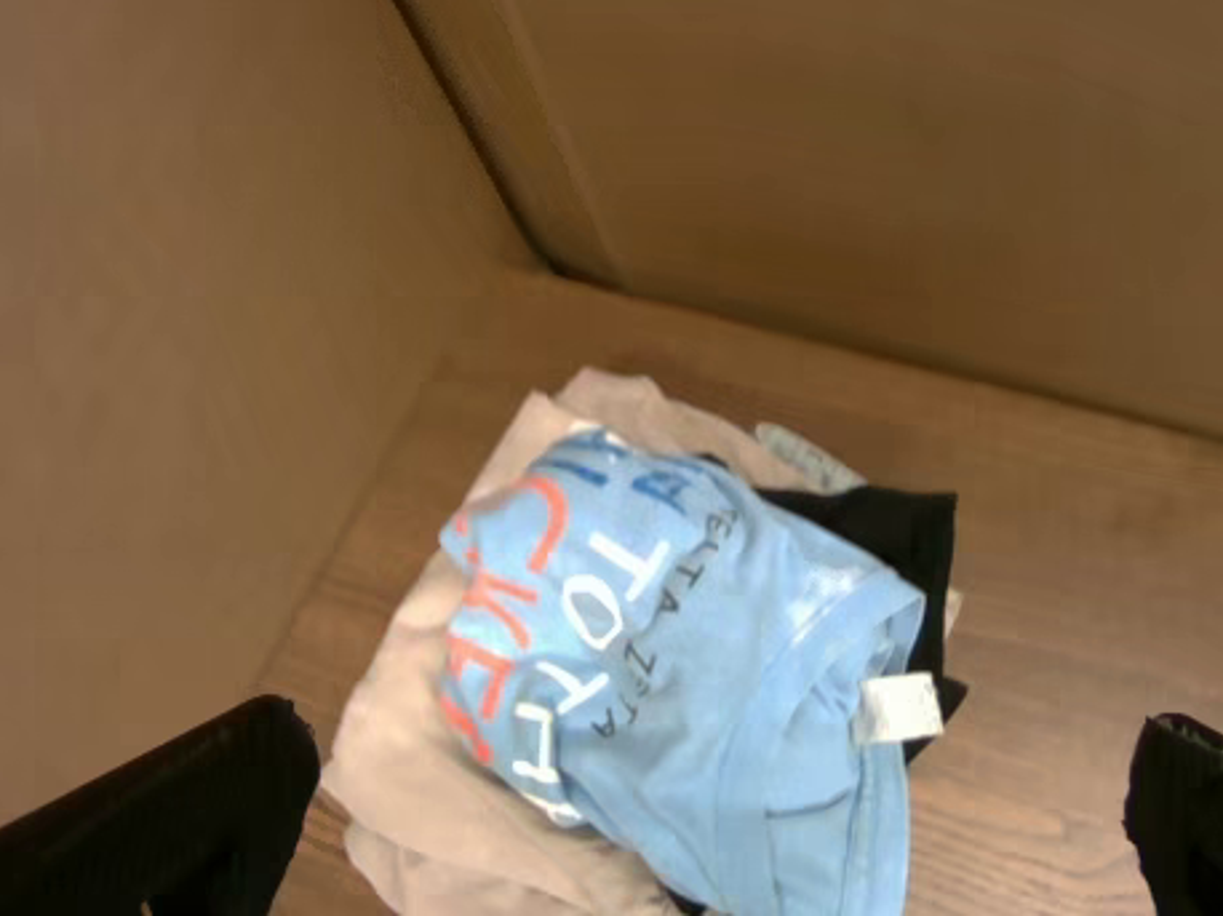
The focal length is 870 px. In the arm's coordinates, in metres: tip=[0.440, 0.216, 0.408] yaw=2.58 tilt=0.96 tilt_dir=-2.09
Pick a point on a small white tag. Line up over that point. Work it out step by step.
Small white tag: at (898, 717)
Going straight down, the gripper lands at: (759, 868)
Gap right in the image ≈ 0.061 m
Gap up in the image ≈ 0.059 m
Image right, in the arm's axes = (cos(yaw), sin(yaw)) = (cos(2.58), sin(2.58)) = (-0.846, 0.533)
Image up, in the arm's axes = (-sin(yaw), cos(yaw)) = (-0.533, -0.846)
Move = gap right × image right + gap up × image up = 0.061 × (-0.846, 0.533) + 0.059 × (-0.533, -0.846) = (-0.083, -0.017) m
Goal = tip + move = (0.440, 0.216) + (-0.083, -0.017) = (0.357, 0.199) m
Length of the move = √((-0.083)² + (-0.017)²) = 0.085 m
Lined up already (within 0.02 m)? 0.085 ≥ 0.02, so no
